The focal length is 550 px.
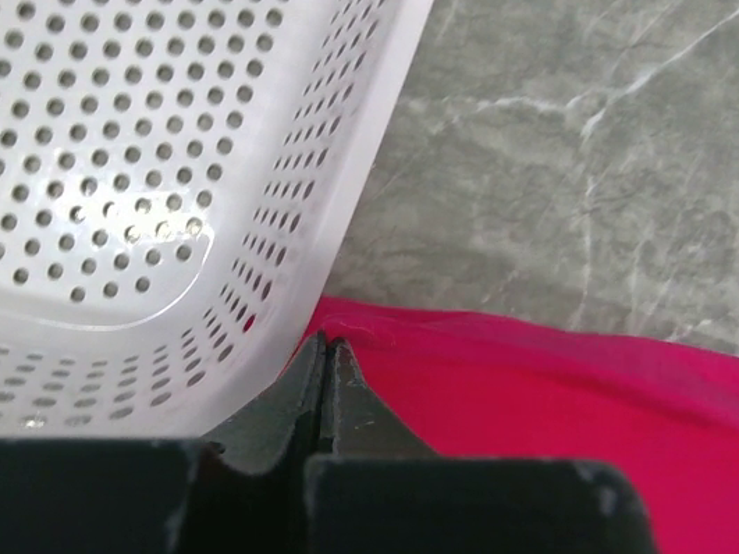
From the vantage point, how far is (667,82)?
0.309 metres

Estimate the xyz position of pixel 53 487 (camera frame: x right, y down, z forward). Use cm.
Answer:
(-1.9, 1.3, 3.1)

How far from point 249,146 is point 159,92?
0.134ft

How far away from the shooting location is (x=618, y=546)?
0.030 m

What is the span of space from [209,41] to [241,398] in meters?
0.152

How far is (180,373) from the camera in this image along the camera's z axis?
180 mm

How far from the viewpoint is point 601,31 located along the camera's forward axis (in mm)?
294

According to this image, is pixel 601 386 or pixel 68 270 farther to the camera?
pixel 601 386

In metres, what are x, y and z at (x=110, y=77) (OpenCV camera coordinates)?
(-0.101, -0.078, 0.210)

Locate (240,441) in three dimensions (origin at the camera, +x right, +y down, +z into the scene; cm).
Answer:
(-1.9, 2.4, 7.7)

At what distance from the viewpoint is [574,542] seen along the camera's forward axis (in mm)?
30

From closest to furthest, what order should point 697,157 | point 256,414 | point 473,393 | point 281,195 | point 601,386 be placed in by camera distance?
point 256,414
point 281,195
point 473,393
point 601,386
point 697,157

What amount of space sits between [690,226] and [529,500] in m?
0.338

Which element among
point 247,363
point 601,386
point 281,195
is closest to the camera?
point 247,363

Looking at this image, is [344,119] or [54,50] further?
[54,50]

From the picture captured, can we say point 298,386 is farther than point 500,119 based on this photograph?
No

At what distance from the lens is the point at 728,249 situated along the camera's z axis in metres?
0.328

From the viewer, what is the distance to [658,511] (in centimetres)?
31.2

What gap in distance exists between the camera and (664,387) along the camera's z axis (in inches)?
12.00

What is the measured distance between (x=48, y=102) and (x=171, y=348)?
0.105m

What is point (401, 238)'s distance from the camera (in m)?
0.259

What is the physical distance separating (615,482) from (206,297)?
0.201 metres

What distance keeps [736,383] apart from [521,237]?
6.65 inches
